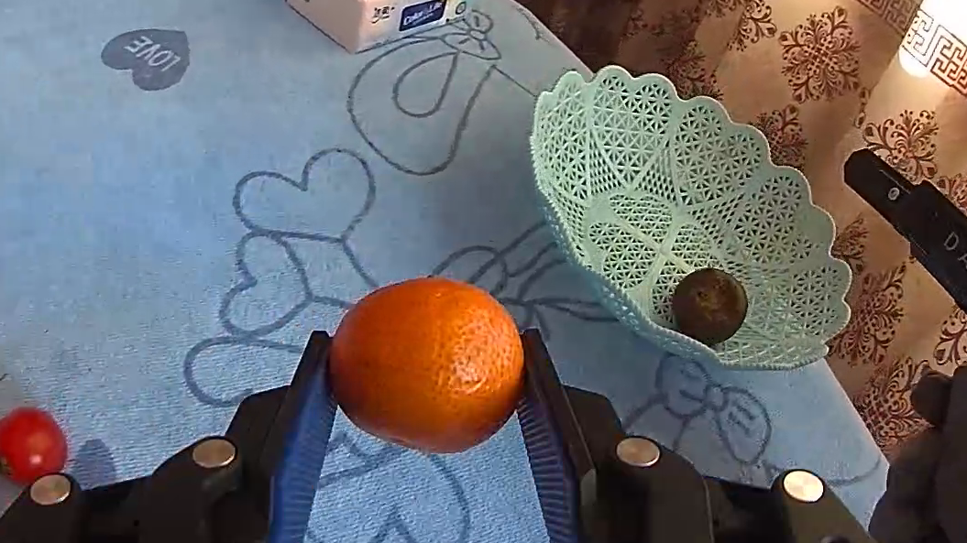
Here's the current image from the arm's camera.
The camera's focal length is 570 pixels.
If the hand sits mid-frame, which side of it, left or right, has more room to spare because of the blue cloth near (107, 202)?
right
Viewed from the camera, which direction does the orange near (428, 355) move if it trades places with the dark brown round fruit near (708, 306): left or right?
right
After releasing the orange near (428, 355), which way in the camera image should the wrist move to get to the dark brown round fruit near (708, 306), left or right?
right
